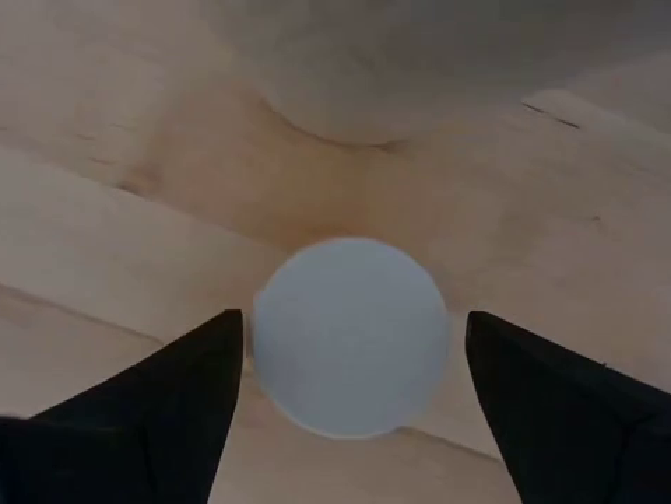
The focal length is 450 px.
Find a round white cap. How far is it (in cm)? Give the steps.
Pixel: (350, 336)
Edges: (350, 238), (350, 438)
Apparent span = 438 - 238 = 200 px
Real span ~ 4.4 cm
Distance = focal length * real span / apparent span = 450 * 4.4 / 200 = 9.9 cm
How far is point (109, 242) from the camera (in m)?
0.17
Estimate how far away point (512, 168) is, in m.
0.18
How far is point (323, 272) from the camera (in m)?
0.10
